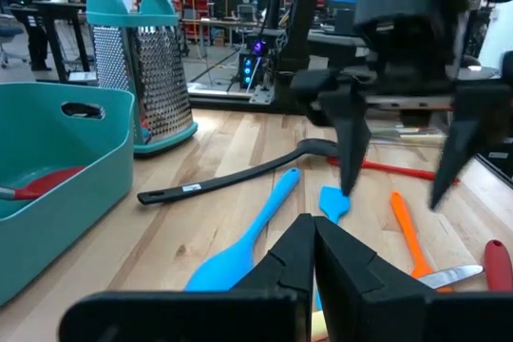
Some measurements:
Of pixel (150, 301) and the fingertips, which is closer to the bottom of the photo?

Pixel (150, 301) is closer to the bottom edge than the fingertips.

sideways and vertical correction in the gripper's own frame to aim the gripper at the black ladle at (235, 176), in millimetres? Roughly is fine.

Move the gripper 82 mm to the left and 98 mm down.

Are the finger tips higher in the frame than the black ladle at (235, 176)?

No.

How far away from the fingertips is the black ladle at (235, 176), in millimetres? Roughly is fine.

341 mm from the fingertips.

